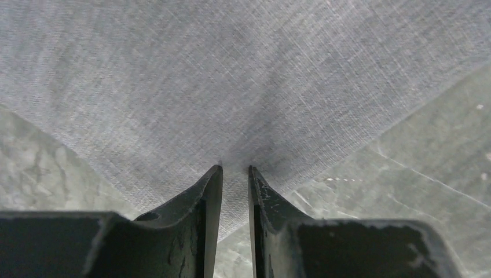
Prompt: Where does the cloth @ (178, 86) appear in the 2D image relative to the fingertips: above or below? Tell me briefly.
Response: In the 2D image, the cloth @ (178, 86) is above the fingertips.

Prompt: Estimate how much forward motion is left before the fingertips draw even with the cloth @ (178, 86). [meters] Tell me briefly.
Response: Close to 0.024 m.

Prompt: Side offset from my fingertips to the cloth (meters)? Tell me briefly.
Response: About 0.029 m to the left.

